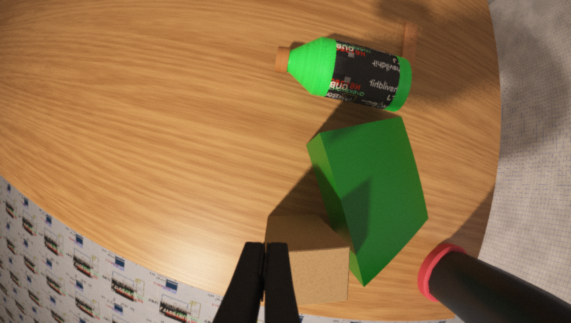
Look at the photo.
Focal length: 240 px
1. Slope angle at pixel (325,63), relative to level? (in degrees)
21
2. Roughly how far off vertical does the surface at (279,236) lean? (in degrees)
0
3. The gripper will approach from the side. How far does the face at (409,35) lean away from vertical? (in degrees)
90
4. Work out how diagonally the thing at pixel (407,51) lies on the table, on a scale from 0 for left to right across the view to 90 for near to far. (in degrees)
73
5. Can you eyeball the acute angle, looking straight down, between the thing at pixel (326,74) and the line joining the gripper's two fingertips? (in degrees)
8
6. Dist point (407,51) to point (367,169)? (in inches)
8.1
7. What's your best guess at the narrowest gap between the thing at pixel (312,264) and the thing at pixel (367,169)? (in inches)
0.5
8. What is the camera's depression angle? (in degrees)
86
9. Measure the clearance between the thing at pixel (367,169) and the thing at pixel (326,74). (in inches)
0.3
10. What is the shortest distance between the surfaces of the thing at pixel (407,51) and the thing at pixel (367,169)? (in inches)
2.7
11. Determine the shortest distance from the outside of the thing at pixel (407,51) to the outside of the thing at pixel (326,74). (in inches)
1.0
